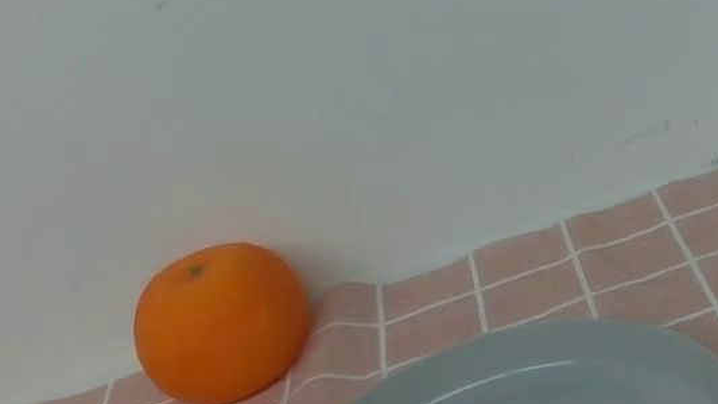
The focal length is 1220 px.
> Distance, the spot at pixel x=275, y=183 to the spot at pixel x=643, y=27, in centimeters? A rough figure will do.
about 19 cm
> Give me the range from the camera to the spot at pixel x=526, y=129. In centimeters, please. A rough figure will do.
about 57 cm
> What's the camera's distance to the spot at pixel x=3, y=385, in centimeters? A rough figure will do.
about 64 cm
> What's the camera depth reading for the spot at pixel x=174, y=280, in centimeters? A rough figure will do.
about 56 cm
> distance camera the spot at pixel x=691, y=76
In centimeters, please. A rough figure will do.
about 56 cm
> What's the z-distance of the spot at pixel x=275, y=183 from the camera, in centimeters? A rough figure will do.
about 59 cm
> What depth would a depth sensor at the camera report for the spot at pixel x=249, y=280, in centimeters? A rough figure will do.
about 56 cm
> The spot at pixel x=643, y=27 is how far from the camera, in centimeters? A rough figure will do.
about 55 cm
